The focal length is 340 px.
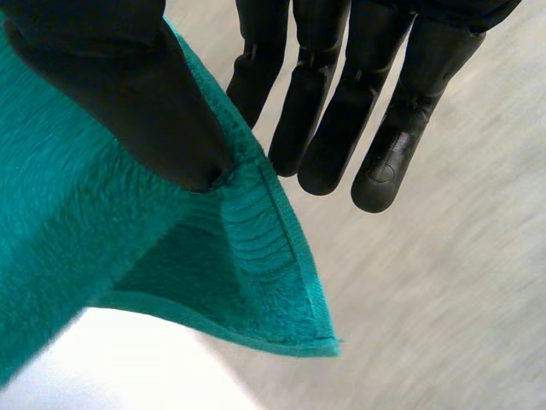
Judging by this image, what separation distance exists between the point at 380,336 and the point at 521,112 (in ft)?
1.325

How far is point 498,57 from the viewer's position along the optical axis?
1.624 ft

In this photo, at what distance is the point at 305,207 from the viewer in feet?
1.849

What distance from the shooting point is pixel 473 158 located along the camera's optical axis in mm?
506

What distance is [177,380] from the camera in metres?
0.494

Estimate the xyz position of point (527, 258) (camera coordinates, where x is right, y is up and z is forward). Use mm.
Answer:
(383, -84, 495)

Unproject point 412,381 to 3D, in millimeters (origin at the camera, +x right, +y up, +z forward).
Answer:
(228, -287, 534)

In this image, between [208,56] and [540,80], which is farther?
[208,56]

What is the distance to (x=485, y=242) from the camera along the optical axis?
0.506 metres

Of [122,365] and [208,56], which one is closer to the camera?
[122,365]

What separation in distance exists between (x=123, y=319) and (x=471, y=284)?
53.1cm

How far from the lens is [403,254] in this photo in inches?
20.96

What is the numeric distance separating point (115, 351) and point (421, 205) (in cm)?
49.1

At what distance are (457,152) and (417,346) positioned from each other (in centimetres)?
31.0

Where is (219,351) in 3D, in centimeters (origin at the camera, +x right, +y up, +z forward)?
(-9.1, -26.8, 60.3)

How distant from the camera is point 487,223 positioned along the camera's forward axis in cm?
50.5

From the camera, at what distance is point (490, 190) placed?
503 millimetres

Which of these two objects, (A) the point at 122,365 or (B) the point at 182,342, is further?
(B) the point at 182,342

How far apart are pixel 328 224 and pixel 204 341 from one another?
1.012 ft

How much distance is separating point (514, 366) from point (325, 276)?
0.308m

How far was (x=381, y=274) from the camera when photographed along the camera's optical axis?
1.772 ft
